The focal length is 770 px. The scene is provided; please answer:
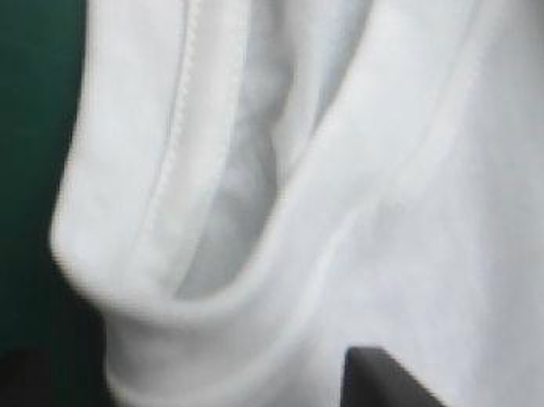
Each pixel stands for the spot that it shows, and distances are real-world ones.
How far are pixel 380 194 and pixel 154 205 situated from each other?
1.63 inches

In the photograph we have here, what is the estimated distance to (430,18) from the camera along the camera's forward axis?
13.9 cm

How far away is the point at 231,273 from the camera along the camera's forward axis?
0.444 ft

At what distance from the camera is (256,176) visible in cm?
13.6

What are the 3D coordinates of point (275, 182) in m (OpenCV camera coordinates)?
(0.001, -0.004, 0.137)

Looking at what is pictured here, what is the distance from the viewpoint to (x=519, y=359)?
15.7 centimetres

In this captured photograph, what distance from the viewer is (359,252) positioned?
145 millimetres

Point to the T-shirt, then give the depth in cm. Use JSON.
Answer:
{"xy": [217, 255], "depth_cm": 13.5}

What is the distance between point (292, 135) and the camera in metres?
0.135

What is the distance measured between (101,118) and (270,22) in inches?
1.30

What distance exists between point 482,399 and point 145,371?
68mm

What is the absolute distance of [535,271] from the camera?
0.154 meters

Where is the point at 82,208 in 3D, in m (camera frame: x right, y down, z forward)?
(-0.031, 0.001, 0.126)

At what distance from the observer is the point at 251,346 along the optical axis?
0.136m
